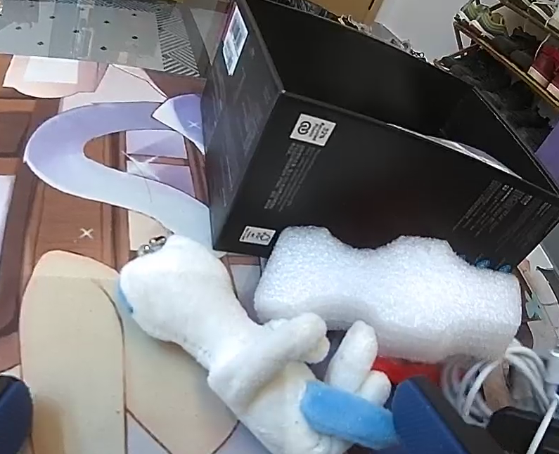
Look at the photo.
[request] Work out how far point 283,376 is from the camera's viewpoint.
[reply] around 11 centimeters
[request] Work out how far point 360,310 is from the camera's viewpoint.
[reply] around 13 centimeters
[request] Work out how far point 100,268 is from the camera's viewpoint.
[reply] around 13 centimeters
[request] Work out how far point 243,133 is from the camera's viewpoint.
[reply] around 14 centimeters
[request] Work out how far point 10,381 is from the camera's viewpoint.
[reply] around 8 centimeters
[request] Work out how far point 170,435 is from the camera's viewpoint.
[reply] around 11 centimeters
